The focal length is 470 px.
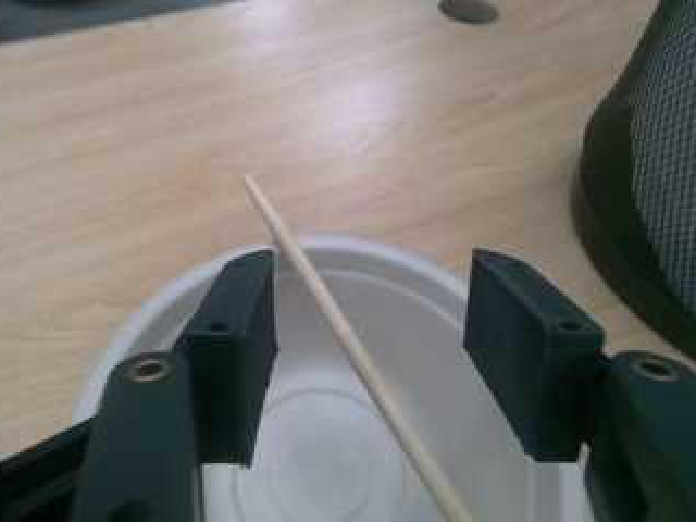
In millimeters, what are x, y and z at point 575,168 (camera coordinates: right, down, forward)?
(122, -50, 260)

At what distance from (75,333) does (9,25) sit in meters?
1.76

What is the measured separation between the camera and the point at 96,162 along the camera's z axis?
0.25 metres

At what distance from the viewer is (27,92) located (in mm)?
280

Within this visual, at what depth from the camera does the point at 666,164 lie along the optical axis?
0.19m

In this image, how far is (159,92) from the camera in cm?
29.1

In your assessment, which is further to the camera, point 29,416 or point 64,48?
point 64,48

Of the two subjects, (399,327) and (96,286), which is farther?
(96,286)

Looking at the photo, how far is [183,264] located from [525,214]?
173mm

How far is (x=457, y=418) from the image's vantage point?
16.4 centimetres

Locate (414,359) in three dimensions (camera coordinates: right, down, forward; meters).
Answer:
(0.023, 0.035, 0.170)

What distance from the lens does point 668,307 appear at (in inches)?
8.00

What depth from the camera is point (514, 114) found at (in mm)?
306

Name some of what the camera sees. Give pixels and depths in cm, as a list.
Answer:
- thin wooden stick (342, 336): 13.6 cm
- white bowl (407, 299): 16.5 cm
- table (81, 140): 25.8 cm

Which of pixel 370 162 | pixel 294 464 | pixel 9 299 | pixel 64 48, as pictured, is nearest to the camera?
pixel 294 464

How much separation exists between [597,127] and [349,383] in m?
0.17

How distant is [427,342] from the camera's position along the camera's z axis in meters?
0.17

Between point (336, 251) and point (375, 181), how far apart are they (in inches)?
3.98
